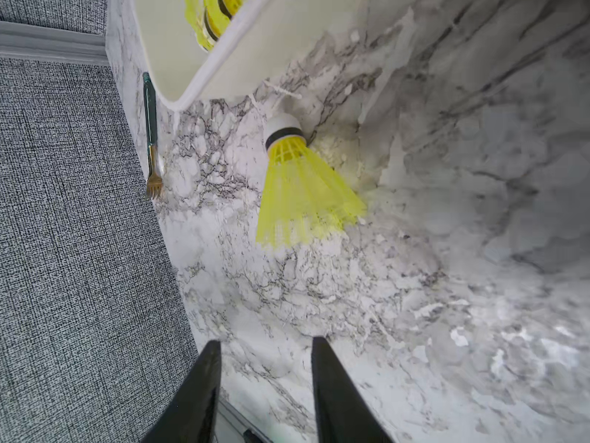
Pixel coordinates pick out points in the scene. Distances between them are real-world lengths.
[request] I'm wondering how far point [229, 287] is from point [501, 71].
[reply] 299 millimeters
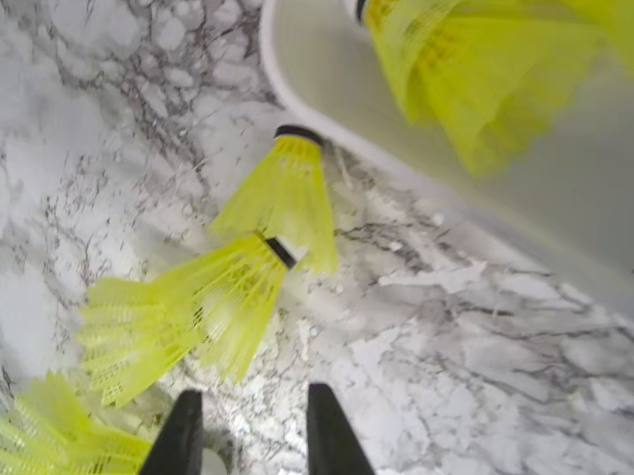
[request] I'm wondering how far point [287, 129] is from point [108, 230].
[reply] 148 millimeters
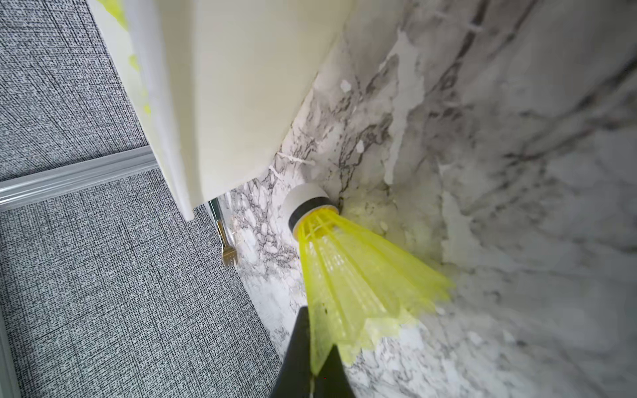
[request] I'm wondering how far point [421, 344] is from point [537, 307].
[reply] 60 millimeters
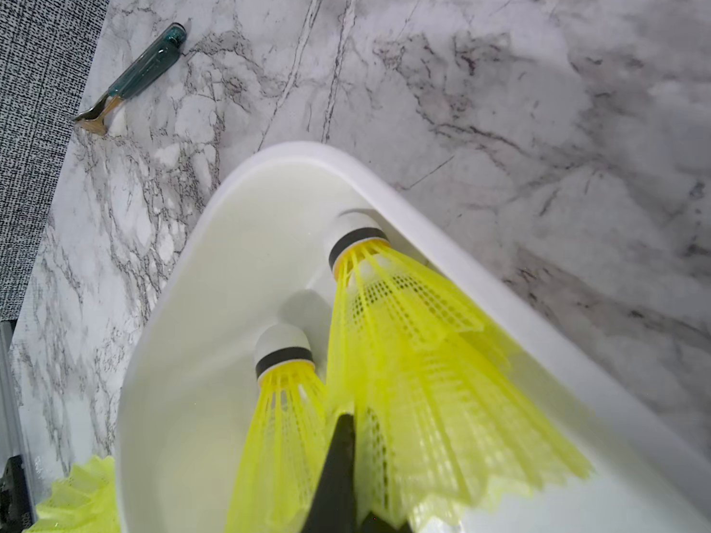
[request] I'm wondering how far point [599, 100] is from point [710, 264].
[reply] 56 millimeters
